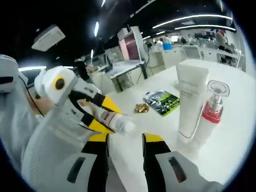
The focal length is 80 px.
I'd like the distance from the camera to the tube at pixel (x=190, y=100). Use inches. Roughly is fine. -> 4 inches
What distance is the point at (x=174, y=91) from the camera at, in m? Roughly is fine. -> 0.37 metres
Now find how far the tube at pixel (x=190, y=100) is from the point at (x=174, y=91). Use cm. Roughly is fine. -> 29 centimetres
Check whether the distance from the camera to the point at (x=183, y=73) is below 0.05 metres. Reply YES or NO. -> NO
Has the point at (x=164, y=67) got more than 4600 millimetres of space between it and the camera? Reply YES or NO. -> NO
